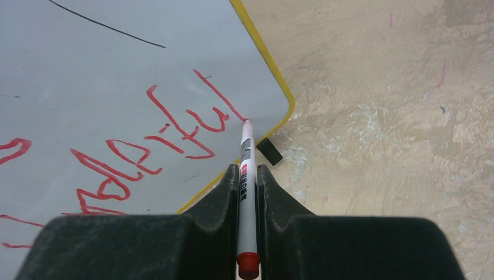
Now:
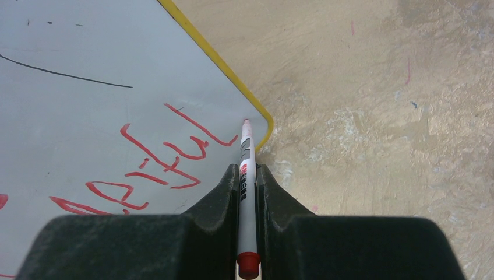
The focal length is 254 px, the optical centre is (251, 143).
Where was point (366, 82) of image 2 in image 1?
[396, 79]
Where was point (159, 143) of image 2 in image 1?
[182, 109]
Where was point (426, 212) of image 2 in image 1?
[436, 217]
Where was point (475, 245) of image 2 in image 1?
[480, 256]
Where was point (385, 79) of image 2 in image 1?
[416, 78]
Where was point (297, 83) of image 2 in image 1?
[325, 70]
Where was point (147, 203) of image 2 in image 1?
[161, 169]
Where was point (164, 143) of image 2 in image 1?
[187, 110]
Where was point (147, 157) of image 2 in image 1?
[168, 122]
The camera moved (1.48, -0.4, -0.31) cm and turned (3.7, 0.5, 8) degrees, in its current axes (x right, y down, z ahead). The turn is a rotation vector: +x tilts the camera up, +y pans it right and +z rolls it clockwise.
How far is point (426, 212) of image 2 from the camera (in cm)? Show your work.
Same point in image 1: (436, 217)
Lens distortion: small
Corrected for the turn = (436, 217) rotated by (-3.7, -0.5, -8) degrees = (446, 208)
Disparity in x = 446 - 426 = 20 px
Pixels from centre = 446 - 251 = 195 px
Depth = (focal length * move right - pixels from centre * move ahead) / disparity = (254 * 1.48 - 195 * (-0.31)) / 20 = (375.92 - (-60.45)) / 20 = 436.37 / 20 = 21.8 cm
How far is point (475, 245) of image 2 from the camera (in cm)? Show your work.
Same point in image 1: (480, 256)
Lens distortion: small
Corrected for the turn = (480, 256) rotated by (-3.7, -0.5, -8) degrees = (497, 241)
Disparity in x = 497 - 475 = 22 px
Pixels from centre = 497 - 251 = 246 px
Depth = (focal length * move right - pixels from centre * move ahead) / disparity = (254 * 1.48 - 246 * (-0.31)) / 22 = (375.92 - (-76.26)) / 22 = 452.18 / 22 = 20.6 cm
